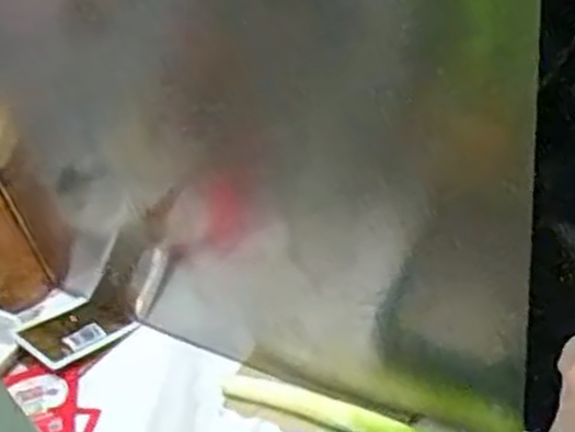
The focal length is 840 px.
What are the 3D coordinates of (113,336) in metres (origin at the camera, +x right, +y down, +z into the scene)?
(-0.131, 0.093, 0.676)

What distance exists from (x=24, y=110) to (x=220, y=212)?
0.164 meters

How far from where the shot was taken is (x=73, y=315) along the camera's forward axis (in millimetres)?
691

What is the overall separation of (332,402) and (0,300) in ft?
0.970

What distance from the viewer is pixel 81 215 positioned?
76.2cm

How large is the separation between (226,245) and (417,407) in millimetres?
218

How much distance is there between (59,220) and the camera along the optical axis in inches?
31.04

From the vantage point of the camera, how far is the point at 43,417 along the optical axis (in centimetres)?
62.4

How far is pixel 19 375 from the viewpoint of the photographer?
67.2 centimetres

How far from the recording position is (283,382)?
1.975ft

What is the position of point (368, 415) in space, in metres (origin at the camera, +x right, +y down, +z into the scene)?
(0.055, 0.135, 0.565)

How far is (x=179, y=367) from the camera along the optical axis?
25.79 inches

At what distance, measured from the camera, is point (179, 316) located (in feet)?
2.164

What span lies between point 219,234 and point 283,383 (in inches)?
6.26

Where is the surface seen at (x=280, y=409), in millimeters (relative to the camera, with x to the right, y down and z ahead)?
(-4, 135, 590)

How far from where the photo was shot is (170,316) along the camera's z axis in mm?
666
